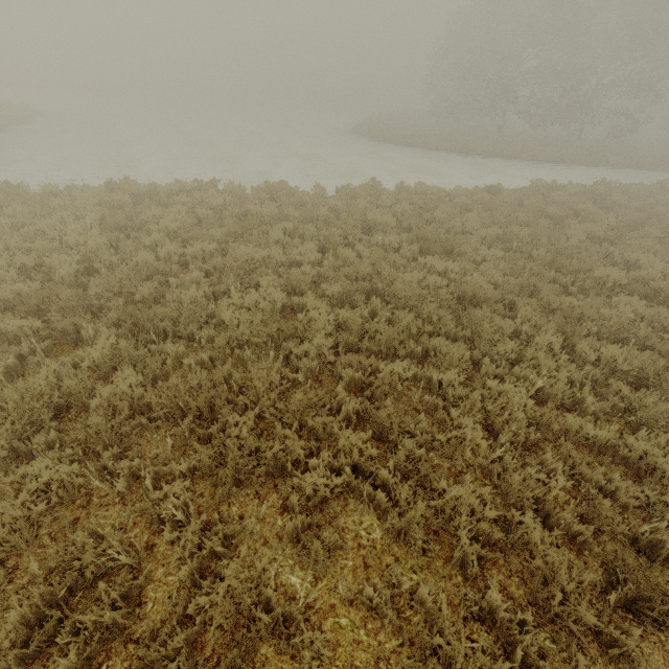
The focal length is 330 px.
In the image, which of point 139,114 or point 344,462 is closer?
point 344,462

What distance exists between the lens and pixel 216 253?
762cm

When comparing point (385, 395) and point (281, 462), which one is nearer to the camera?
point (281, 462)

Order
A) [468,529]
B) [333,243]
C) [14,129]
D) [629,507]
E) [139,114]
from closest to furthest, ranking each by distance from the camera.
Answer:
[468,529]
[629,507]
[333,243]
[14,129]
[139,114]

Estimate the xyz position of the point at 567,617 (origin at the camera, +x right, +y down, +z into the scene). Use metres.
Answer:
(1.93, 2.35, 2.78)

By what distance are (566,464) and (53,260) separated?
9.10 m

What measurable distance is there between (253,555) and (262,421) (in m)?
1.61

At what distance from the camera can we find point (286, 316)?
6461 millimetres

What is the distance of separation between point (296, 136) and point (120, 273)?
2701cm

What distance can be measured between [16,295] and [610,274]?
12.4 m

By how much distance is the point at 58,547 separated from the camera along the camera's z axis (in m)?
3.15

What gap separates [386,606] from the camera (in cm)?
274

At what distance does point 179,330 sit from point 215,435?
2.39m

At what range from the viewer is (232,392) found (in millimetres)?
4820

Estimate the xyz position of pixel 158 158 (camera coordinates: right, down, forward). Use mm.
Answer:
(-9750, -9750, 18516)

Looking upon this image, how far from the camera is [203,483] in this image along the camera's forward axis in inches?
144

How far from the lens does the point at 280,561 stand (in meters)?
3.17

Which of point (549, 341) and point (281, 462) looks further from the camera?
point (549, 341)

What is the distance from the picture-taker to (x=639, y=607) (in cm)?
292

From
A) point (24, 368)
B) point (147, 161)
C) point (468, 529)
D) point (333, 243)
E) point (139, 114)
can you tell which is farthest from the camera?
point (139, 114)

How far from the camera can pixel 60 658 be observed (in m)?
2.56

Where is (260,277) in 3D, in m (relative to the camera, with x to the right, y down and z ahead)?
(-1.58, -1.22, 7.18)
